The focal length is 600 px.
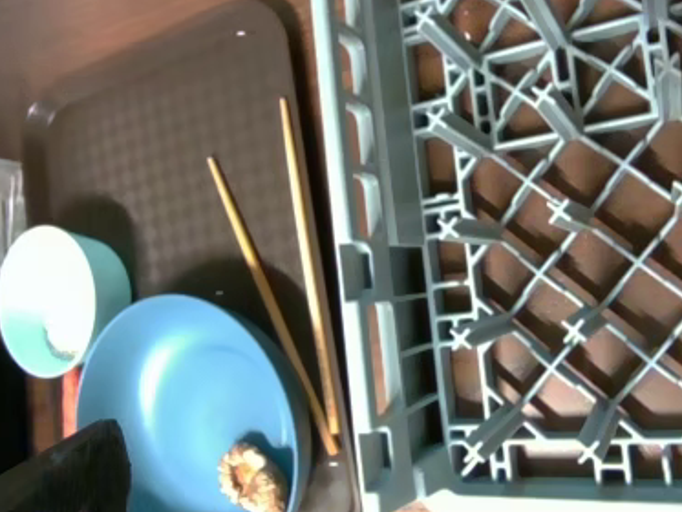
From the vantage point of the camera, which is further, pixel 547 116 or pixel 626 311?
pixel 626 311

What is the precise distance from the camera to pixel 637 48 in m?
0.308

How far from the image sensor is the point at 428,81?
1.247 feet

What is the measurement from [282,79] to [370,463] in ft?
0.909

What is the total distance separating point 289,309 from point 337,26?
20.2 cm

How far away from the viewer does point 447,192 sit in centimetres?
37.3

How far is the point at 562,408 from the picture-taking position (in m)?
0.338

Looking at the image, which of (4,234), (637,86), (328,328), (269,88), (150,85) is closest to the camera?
(637,86)

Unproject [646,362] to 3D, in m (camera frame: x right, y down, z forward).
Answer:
(0.165, 0.058, 0.302)

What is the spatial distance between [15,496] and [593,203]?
0.319 meters

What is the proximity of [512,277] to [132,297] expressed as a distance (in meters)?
0.321

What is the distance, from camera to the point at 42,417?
574 millimetres

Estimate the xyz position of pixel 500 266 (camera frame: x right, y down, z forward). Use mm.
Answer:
(98, 6, 355)

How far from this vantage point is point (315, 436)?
421 millimetres

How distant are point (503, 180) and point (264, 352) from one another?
18.7 centimetres

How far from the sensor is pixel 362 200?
0.327 metres

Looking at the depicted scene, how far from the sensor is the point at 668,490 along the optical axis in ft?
0.963

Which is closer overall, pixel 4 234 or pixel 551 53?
pixel 551 53

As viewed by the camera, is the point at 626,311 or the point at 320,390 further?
the point at 320,390

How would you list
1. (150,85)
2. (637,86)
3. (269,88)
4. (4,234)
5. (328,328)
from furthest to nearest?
(4,234) > (150,85) > (269,88) > (328,328) > (637,86)

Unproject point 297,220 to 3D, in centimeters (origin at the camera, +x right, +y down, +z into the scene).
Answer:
(-2.9, -2.5, 42.6)

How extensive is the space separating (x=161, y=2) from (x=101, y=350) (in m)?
0.283

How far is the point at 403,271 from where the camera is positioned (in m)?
0.352
